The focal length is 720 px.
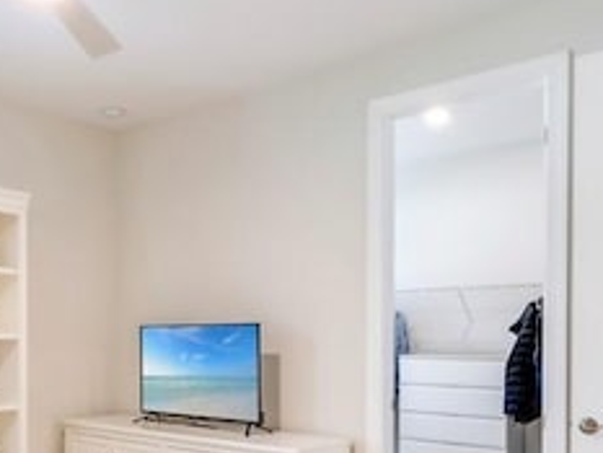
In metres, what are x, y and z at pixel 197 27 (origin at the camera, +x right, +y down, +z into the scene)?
(-0.49, -0.87, 3.35)

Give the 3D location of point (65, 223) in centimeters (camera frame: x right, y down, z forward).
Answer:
(-149, -1, 438)

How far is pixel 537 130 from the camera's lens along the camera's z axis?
556 centimetres

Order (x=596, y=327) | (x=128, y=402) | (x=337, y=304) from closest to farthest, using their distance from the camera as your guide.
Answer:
(x=596, y=327), (x=337, y=304), (x=128, y=402)

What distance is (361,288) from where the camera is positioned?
3661 mm

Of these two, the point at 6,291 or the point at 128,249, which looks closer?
the point at 6,291

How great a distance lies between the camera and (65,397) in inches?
167

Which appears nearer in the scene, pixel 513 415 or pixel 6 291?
pixel 6 291

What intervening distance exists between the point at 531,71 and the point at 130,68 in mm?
1880

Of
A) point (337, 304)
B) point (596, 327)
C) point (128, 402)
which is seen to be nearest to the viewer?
point (596, 327)

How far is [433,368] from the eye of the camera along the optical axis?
5559 mm

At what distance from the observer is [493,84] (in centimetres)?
340

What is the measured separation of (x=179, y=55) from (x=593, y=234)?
6.65 ft

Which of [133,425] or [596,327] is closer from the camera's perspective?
[596,327]

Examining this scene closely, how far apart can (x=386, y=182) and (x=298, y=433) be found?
1340 millimetres

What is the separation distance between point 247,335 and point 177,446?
69 centimetres

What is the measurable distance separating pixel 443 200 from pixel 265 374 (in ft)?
9.34

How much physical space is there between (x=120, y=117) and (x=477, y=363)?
3030 millimetres

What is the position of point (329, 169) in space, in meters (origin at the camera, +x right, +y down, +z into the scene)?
(0.11, -0.27, 3.85)

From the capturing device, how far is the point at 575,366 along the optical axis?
296 centimetres

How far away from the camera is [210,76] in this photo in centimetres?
393

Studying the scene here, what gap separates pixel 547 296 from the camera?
312 centimetres

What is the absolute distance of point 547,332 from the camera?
3.07 metres
